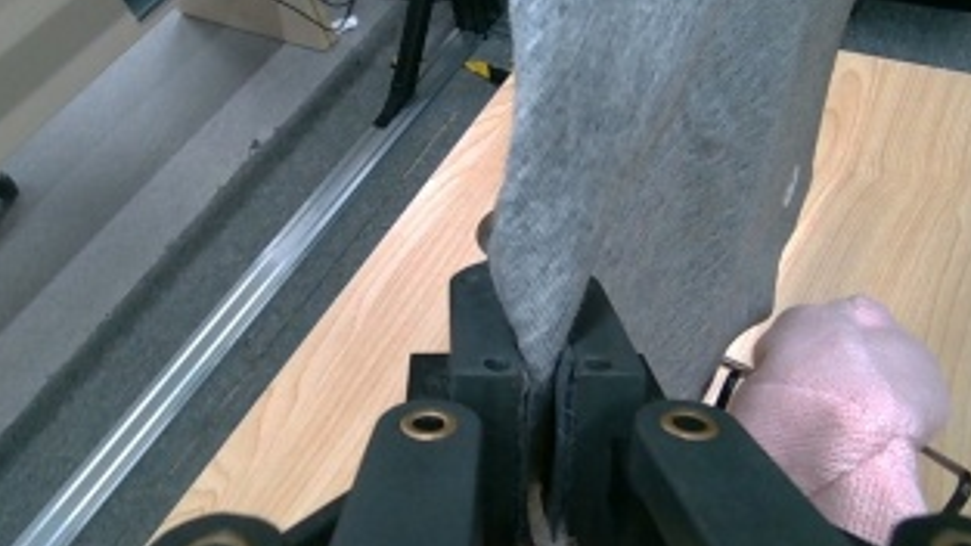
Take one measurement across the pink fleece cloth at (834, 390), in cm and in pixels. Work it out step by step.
Actual size: about 5.8 cm
Edges: (773, 329), (917, 474)
Size in pixels = sqrt((917 - 773)^2 + (474 - 329)^2) = 204 px
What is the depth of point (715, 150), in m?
0.163
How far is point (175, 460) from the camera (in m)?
1.117
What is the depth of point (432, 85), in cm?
150.6
